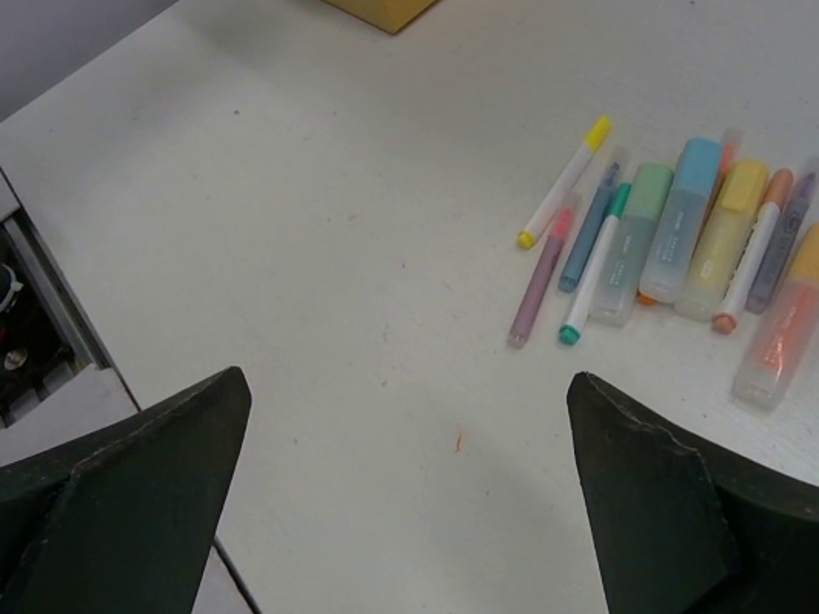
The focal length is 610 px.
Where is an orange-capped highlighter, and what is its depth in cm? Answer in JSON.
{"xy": [768, 367], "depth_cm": 31.7}
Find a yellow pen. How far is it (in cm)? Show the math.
Position in the image: (728, 225)
Opposite edges: (704, 232), (743, 247)
Apparent size = √((743 − 704)² + (247 − 232)²) = 42 px
True size ≈ 2.4 cm
Distance = focal length × true size / apparent size = 610 × 2.4 / 42 = 34.9 cm
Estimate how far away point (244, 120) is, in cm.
55.6
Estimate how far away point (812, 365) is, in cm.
32.2
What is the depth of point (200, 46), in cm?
64.2
